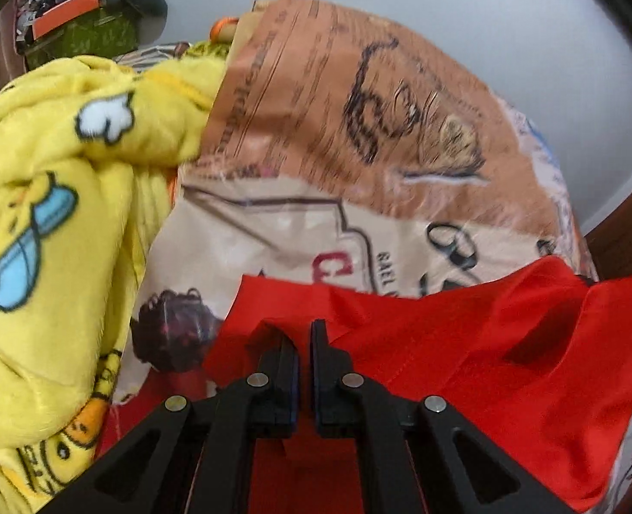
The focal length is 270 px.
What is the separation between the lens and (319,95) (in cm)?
19.3

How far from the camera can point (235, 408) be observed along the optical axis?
0.062 m

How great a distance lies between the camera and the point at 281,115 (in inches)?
7.50

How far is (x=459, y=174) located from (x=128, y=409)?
0.365 m

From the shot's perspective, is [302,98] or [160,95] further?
[302,98]

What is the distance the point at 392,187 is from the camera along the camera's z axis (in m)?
0.260

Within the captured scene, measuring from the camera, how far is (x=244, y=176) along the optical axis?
20.6 centimetres

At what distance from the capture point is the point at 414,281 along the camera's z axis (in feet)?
0.768

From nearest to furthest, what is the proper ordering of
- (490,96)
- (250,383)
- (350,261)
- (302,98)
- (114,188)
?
(250,383) < (114,188) < (302,98) < (350,261) < (490,96)

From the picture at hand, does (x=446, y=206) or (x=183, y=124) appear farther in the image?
(x=446, y=206)

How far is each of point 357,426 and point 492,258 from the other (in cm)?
23.6

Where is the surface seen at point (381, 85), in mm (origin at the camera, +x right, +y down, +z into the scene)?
(65, -167, 213)

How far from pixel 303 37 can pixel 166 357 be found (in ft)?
0.906

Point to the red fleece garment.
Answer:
[456,364]

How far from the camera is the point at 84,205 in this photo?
0.091 m

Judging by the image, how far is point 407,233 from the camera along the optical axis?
25.3 centimetres

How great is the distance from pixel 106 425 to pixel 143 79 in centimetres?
24.3

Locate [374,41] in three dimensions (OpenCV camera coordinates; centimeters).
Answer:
(6.6, -23.4, 21.1)
